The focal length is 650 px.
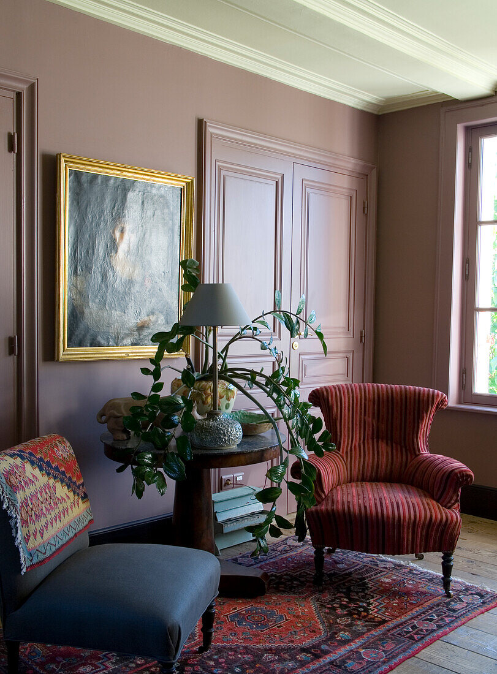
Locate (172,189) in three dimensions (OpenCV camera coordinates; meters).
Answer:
(-0.40, -0.77, 3.43)

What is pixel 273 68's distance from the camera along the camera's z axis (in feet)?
12.6

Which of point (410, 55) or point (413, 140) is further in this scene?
point (413, 140)

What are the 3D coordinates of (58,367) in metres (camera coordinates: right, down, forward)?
(-0.88, 0.14, 3.03)

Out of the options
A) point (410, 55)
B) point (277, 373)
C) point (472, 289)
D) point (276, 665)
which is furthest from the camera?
point (472, 289)

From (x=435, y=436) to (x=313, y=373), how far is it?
940 millimetres

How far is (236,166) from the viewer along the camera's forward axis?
12.3ft

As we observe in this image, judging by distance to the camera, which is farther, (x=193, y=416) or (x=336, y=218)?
(x=336, y=218)

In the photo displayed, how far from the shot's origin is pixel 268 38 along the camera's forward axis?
350 cm

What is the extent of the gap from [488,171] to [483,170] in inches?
1.5

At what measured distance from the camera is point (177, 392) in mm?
2824

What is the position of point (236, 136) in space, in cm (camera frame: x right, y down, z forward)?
(-7, -114, 372)

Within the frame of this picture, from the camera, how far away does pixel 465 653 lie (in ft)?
7.98

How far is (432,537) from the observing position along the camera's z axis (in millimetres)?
2844

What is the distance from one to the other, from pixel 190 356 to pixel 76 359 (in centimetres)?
70

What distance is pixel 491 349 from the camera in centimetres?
421

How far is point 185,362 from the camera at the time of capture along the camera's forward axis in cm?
359

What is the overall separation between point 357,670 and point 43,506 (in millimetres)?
1239

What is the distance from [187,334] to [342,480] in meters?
1.17

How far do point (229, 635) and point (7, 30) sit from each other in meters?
2.67

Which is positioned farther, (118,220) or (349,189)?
(349,189)

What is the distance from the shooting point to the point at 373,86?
422cm

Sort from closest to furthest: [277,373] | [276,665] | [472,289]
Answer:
[276,665] → [277,373] → [472,289]
